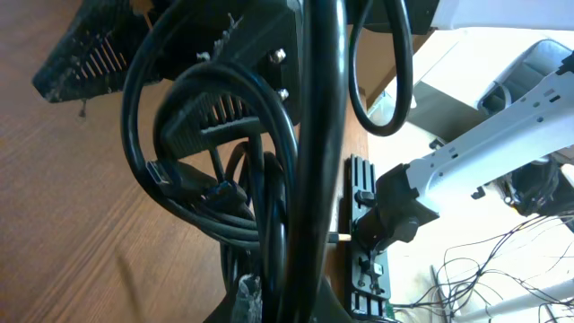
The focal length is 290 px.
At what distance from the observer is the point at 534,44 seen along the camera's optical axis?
7.776 ft

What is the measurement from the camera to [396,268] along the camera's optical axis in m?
1.669

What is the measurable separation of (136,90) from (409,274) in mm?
1845

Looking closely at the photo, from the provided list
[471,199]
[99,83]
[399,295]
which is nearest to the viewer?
[99,83]

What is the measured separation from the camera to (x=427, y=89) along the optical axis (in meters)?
2.695

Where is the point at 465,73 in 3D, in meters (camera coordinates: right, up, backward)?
(1.597, 0.802, -2.600)

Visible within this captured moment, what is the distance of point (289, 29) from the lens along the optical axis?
0.130m

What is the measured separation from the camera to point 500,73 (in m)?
2.552

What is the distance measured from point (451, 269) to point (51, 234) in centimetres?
207.9

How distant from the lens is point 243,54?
4.87 inches

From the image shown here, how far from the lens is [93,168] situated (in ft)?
1.345

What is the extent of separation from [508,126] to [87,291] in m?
0.500

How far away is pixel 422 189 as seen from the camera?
0.376 metres

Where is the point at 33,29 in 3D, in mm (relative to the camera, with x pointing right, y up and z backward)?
(-464, 243, -527)

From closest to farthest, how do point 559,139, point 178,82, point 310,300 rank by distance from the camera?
point 310,300
point 178,82
point 559,139

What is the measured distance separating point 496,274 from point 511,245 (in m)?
0.417

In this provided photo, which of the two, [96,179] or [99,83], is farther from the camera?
[96,179]

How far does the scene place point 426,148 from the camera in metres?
2.717

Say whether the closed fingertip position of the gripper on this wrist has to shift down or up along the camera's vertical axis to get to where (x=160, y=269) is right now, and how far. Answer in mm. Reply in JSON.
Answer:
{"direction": "down", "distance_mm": 101}

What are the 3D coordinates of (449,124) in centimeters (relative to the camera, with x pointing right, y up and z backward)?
(160.5, 37.5, -286.8)

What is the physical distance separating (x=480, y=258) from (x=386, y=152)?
1002 millimetres

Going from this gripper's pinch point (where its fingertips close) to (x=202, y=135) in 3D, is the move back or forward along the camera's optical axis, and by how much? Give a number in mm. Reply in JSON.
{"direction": "forward", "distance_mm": 32}

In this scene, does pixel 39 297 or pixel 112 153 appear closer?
pixel 39 297

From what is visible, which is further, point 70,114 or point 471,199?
point 471,199

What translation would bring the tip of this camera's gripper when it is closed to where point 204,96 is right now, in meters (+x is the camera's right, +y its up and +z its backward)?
(-0.033, 0.060, -0.022)

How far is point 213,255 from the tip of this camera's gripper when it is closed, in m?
0.336

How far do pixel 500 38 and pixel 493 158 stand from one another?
107.53 inches
